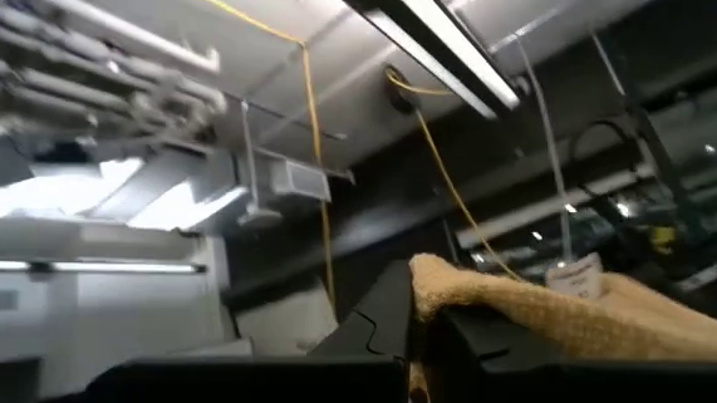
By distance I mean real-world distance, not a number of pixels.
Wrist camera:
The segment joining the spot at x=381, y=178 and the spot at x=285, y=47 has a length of 4.6 ft.
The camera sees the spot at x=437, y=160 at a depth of 9.9 ft.
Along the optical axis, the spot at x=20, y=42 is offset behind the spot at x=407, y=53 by 0.9 ft.
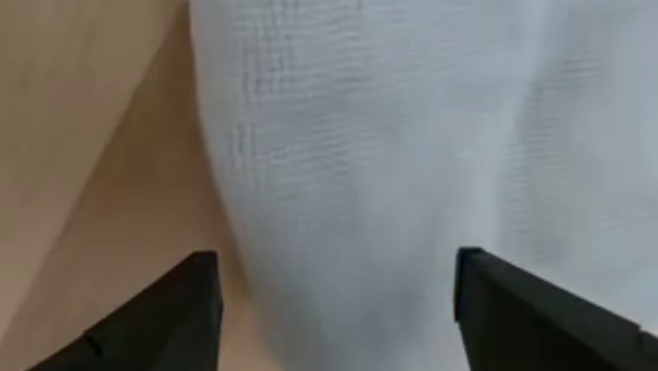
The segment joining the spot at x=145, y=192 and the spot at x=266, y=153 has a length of 0.1 ft.
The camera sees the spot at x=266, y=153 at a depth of 0.4 ft.
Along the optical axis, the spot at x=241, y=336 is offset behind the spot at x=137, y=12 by 0.1 ft.
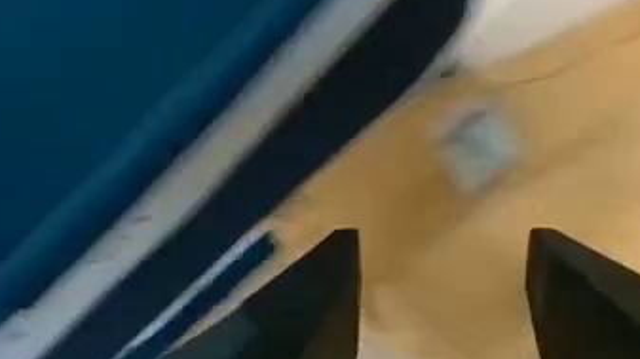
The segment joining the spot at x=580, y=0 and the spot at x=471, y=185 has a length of 0.3 ft.
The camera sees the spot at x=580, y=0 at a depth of 0.7 ft.
